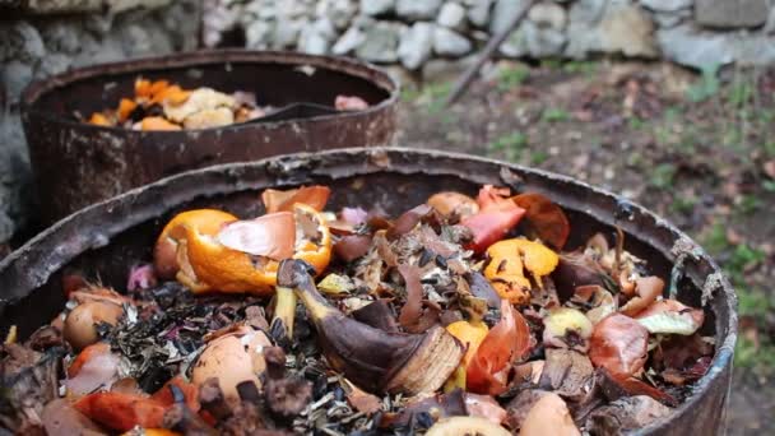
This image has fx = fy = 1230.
What's the grasp width for the eggshell near (232, 361)? Roughly is fine. Answer in a sentence. That'd be about 39 mm.
real length of the orange colored peel near (228, 261)? Roughly is fine. Tell me briefly. close to 129 mm
The eggshell near (232, 361) vs the orange colored peel near (228, 261), which is nearer the lens? Answer in a sentence. The eggshell is in front.
